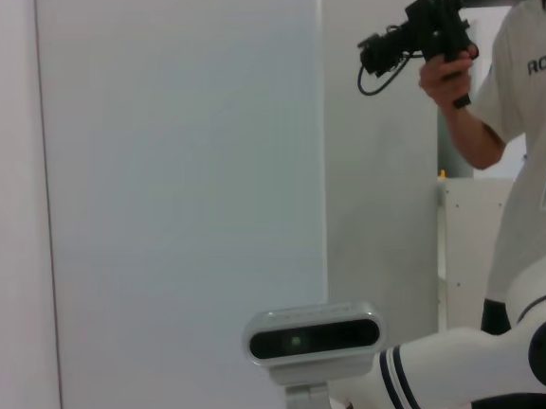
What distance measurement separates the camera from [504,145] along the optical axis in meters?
1.121

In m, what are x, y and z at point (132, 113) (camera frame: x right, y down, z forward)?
(-0.193, -0.125, 0.790)

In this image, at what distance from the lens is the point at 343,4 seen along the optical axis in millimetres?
1759

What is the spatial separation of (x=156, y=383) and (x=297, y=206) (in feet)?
1.057

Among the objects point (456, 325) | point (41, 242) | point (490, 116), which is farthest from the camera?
point (456, 325)

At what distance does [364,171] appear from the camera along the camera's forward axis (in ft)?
5.874

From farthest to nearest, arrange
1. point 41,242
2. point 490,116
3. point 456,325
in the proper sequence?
point 456,325, point 490,116, point 41,242

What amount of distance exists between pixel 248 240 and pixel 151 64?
27.5 centimetres

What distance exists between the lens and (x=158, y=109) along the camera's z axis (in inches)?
31.10

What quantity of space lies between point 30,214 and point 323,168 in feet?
1.302

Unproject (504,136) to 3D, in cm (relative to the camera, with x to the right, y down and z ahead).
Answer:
(43.5, -12.7, 110.3)

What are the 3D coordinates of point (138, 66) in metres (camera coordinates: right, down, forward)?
(-0.182, -0.187, 0.785)

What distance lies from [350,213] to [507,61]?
31.96 inches

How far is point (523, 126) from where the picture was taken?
1.056m

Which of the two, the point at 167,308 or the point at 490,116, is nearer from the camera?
the point at 167,308

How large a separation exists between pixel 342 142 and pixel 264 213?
3.382 feet

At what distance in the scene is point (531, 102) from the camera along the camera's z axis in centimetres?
101.5

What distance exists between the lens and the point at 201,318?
813 mm

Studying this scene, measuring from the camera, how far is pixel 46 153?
79.5 cm

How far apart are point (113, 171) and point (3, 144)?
14.5cm

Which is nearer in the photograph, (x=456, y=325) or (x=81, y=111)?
(x=81, y=111)

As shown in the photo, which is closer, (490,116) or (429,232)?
(490,116)

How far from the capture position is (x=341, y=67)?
1774 millimetres
